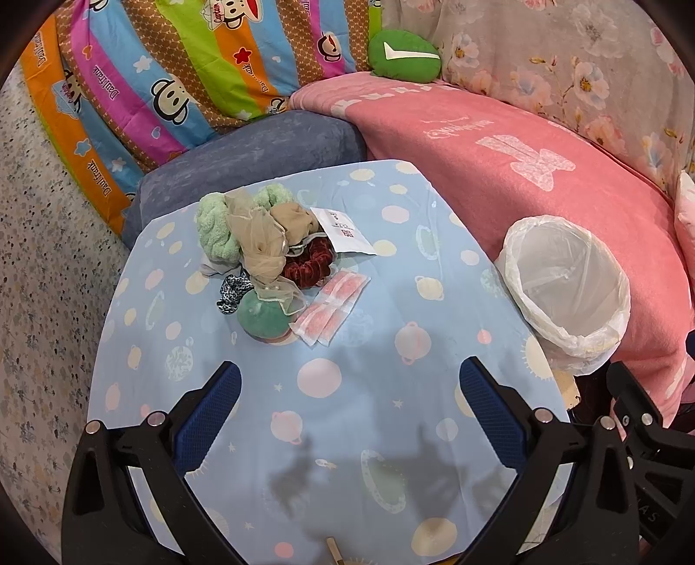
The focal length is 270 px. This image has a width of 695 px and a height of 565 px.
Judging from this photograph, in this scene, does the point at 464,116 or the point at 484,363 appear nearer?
the point at 484,363

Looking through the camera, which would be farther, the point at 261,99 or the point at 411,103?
the point at 261,99

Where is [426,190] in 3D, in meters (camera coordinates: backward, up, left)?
(-0.475, 0.176, -0.150)

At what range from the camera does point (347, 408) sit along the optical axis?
0.25m

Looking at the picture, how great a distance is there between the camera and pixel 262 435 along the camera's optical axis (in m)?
0.24

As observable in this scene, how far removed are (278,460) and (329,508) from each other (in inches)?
2.84

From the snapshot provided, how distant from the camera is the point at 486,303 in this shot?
31.2 cm

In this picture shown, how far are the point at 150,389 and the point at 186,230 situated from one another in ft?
1.09

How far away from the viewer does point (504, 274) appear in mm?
314

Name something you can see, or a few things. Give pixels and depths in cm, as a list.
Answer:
- blue planet-print worktop [347, 413]: 25.0 cm
- white printed sachet [345, 230]: 37.8 cm
- cartoon-monkey striped quilt [173, 87]: 55.5 cm
- planet-print cloth [347, 348]: 29.4 cm

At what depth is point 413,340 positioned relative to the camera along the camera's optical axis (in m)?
0.29

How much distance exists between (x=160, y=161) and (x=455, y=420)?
1128 millimetres

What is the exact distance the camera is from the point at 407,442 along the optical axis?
0.739ft

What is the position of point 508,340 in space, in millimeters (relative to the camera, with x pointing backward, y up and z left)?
(-277, -71, -194)

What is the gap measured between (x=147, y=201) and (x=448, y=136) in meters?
0.83

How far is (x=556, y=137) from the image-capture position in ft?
1.90

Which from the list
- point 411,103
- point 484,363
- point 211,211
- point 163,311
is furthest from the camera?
point 411,103

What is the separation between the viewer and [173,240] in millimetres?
458
